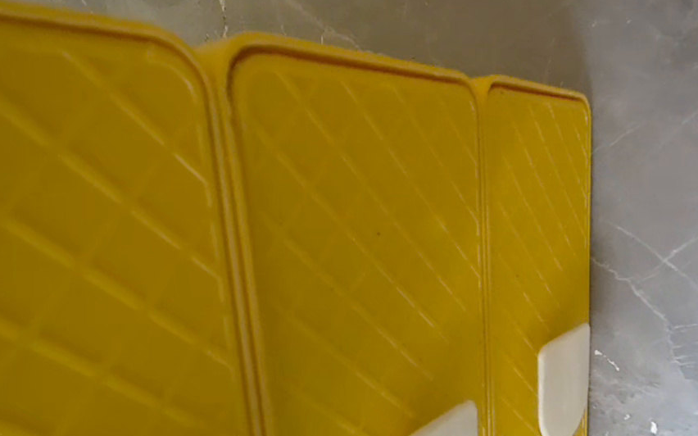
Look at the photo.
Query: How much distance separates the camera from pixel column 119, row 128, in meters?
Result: 0.088
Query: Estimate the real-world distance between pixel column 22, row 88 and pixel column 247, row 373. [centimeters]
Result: 4.9
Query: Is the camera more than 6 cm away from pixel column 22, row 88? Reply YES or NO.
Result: YES
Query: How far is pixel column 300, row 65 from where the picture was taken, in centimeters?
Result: 10.8
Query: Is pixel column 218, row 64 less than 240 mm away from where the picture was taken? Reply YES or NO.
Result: YES
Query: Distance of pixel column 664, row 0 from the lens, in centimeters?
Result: 17.9
